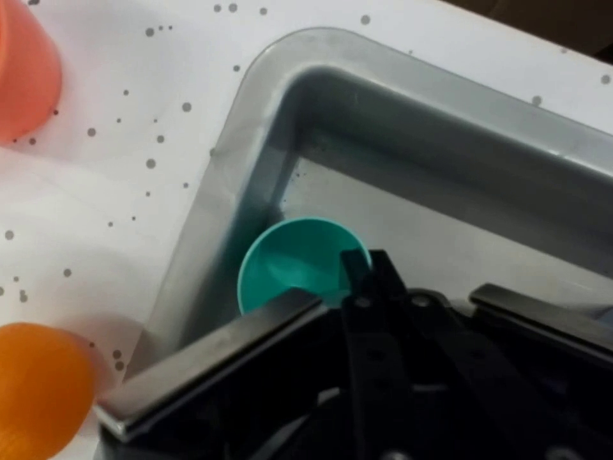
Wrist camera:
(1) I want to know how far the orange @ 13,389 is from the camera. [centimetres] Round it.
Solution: 12 centimeters
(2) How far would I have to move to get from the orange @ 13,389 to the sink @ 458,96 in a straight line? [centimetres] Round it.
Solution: 16 centimeters
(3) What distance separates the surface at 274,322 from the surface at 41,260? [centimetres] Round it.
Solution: 10 centimeters
